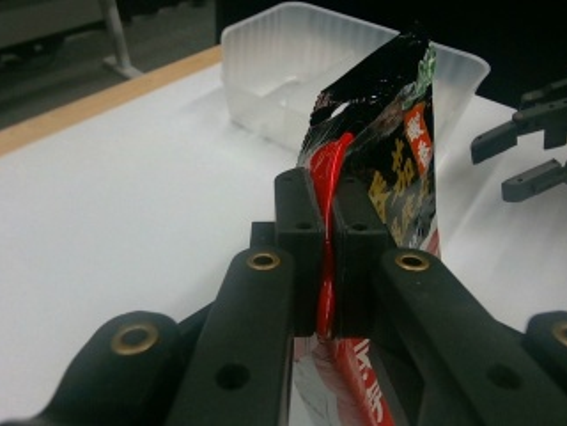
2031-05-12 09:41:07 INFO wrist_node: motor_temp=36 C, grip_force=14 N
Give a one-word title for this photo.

Grasp

Are the camera and the spot at pixel (124, 123) more than 1000 millimeters apart?

nope

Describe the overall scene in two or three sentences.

A dark robotic gripper is pinching a shiny plastic food packet in black and red over a white tabletop. Behind the packet sits an empty-looking translucent plastic container, and part of another dark gripper shows at the right edge. The background beyond the table is dim, with a grey floor at the upper left.

checking depth order, the packet @ (383, 167) or the spot at pixel (410, 261) nearer the camera?

the spot at pixel (410, 261)

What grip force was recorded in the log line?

The recorded grip force was 14 N.

What's nearer the camera in this picture, the spot at pixel (32, 110) or the spot at pixel (18, 359)?

the spot at pixel (18, 359)

Straight-line distance, the spot at pixel (410, 261) to the packet @ (383, 167)?

61 millimeters

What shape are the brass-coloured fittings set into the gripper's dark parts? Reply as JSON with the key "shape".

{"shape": "round"}

